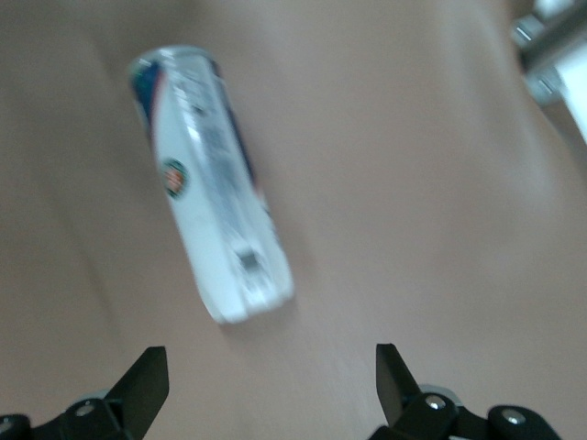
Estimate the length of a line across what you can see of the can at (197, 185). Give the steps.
Physical span ≈ 7.2 cm
Edge pixels: (167, 196), (252, 166)
Span in the image = √((252 - 167)² + (196 - 166)²) = 90 px
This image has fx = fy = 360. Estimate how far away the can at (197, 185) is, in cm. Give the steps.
Depth = focal length · physical span / span in the image = 360 · 7.2 / 90 = 28.8 cm
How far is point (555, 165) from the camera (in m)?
0.349
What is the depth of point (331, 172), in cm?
33.7
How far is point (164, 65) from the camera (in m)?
0.268
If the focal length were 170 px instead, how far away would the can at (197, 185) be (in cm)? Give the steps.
Depth = focal length · physical span / span in the image = 170 · 7.2 / 90 = 13.6 cm
